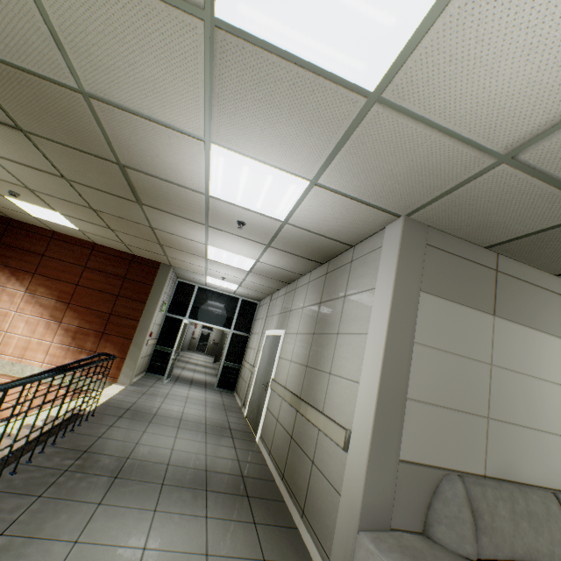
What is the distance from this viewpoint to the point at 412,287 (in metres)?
2.67

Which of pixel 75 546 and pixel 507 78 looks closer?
pixel 507 78

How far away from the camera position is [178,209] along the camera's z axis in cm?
403

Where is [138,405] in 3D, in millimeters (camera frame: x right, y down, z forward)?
(-2904, 2562, 5754)

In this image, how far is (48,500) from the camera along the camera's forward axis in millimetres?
2467

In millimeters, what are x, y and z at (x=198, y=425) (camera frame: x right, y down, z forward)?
(-1592, 2818, 5449)

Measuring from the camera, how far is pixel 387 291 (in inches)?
105

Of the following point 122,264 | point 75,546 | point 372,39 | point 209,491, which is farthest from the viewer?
point 122,264

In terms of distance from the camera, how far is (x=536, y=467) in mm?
2701

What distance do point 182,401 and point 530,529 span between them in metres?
6.55

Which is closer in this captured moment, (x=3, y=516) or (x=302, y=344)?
(x=3, y=516)

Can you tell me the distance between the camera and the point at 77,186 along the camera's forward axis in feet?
13.4

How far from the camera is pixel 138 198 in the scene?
13.2ft

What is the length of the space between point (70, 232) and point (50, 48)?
20.9 ft

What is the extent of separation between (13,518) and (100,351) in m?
5.54

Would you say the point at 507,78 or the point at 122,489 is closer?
the point at 507,78

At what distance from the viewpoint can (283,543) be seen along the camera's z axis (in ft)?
8.81

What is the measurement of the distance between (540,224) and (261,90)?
256 cm

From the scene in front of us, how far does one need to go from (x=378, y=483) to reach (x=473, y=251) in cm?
244

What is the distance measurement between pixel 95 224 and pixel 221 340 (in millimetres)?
14211

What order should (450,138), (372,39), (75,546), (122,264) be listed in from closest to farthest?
(372,39)
(450,138)
(75,546)
(122,264)

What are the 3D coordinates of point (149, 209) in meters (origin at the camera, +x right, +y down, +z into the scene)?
(-2.01, -1.08, 4.30)

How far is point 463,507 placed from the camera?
7.23 ft
